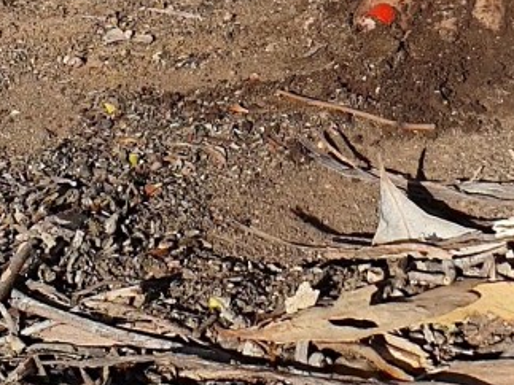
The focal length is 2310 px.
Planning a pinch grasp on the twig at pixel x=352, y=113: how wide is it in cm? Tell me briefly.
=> 0.4 centimeters
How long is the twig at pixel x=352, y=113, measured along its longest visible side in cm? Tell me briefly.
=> Approximately 6.7 centimeters.
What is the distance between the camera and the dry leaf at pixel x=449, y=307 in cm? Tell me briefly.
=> 86.4 centimeters from the camera.
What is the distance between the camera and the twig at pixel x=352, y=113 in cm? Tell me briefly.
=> It's roughly 95.9 centimeters from the lens.
